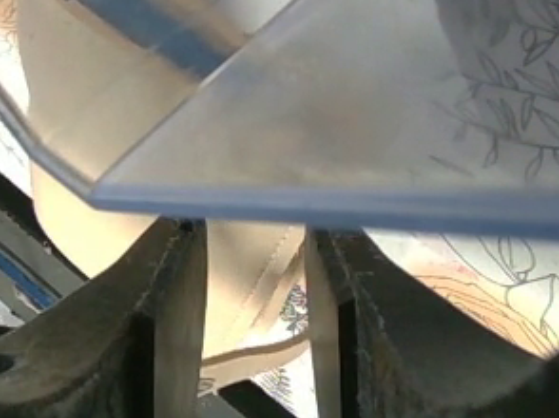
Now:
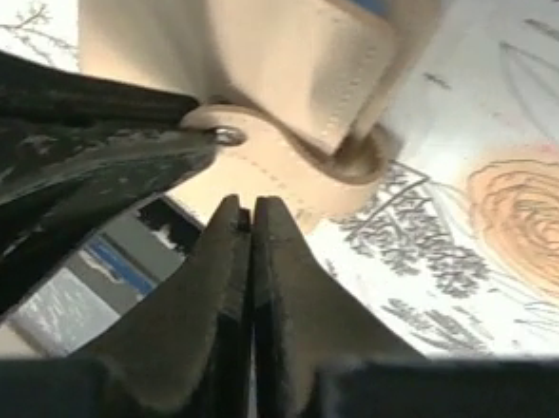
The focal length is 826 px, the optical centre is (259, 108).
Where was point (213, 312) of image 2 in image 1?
on the gripper
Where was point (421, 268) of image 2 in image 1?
hidden
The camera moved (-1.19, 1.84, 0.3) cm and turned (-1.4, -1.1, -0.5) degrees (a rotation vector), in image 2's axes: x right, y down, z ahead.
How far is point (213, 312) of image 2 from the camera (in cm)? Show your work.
Match in image 1: it moves with the camera, so can't triangulate
Depth by eye ~ 9.0 cm
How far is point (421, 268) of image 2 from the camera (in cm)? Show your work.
Match in image 1: hidden, so can't triangulate
Depth by eye ~ 19.9 cm
